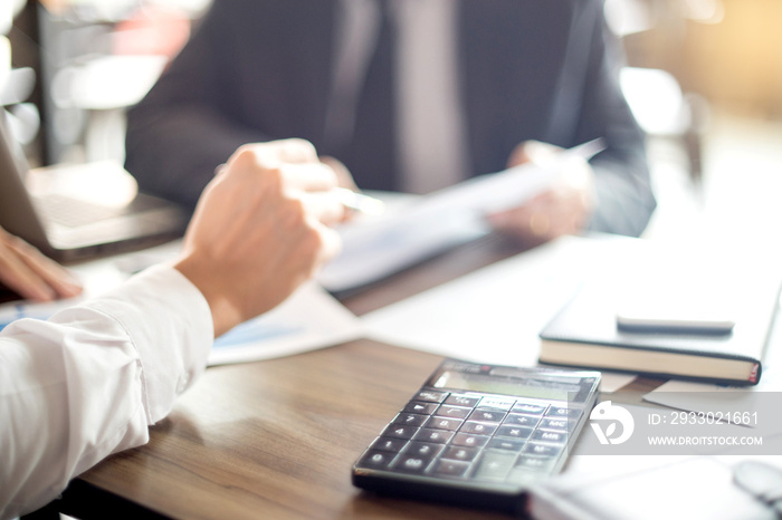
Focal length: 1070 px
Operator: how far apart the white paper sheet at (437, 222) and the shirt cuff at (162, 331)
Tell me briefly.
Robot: About 331 mm, straight-line.
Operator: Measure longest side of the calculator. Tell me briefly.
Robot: Roughly 133 mm at its longest.
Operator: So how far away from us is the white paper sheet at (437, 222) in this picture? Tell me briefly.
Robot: Roughly 884 mm from the viewpoint.
